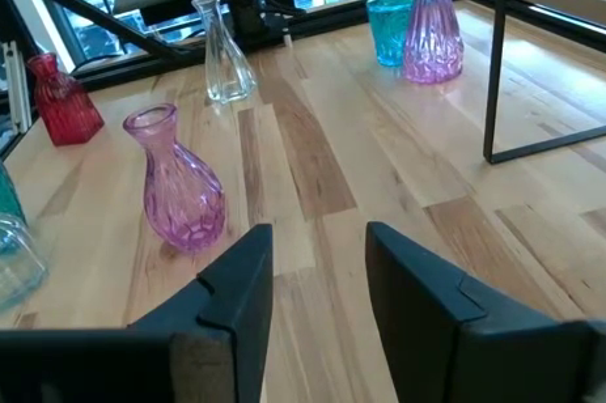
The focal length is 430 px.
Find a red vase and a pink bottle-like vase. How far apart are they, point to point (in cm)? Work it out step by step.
Red vase: at (67, 109), depth ≈ 53.9 cm
Pink bottle-like vase: at (183, 189), depth ≈ 30.5 cm
Offset across the image ≈ 22.2 cm
Depth offset = 53.9 - 30.5 = 23.4 cm
Distance = √(offset across the image² + depth offset²) = √(22.2² + 23.4²) = 32.3 cm
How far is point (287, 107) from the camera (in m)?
0.510
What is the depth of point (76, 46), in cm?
324.9
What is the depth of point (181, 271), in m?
0.319
